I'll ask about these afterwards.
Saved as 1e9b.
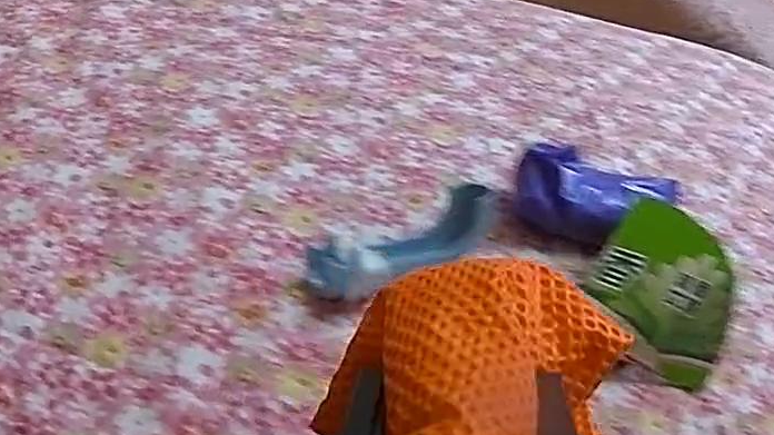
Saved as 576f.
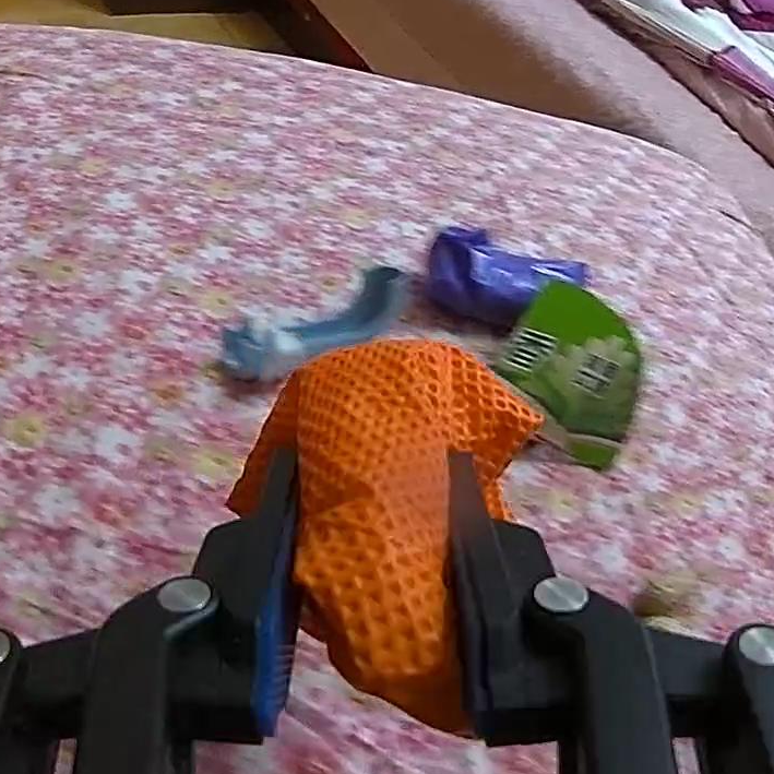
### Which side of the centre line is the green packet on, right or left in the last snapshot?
right

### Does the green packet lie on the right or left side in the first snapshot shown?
right

